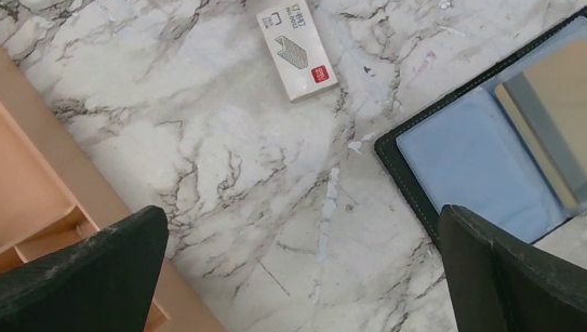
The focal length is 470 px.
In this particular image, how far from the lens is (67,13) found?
0.296 m

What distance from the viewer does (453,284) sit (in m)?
0.133

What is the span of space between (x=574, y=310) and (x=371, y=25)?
233 millimetres

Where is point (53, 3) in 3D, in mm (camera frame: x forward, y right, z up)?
(297, -148, 100)

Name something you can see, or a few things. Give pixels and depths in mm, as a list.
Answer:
- yellow-gold card (584,124): 249 mm

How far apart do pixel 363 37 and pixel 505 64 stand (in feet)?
0.283

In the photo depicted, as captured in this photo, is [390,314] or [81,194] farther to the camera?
[390,314]

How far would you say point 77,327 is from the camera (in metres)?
0.097

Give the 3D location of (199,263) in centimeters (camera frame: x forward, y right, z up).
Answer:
(30.0, -5.8, -6.1)

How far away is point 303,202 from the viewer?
0.290 m

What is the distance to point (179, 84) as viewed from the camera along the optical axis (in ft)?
0.958

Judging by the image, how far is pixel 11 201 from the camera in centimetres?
28.1

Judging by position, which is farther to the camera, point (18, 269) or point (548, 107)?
point (548, 107)

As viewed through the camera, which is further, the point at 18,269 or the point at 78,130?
the point at 78,130

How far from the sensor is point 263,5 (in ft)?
0.928

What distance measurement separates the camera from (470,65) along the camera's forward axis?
0.272 meters

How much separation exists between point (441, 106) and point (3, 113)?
244mm

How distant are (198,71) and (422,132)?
0.140 meters
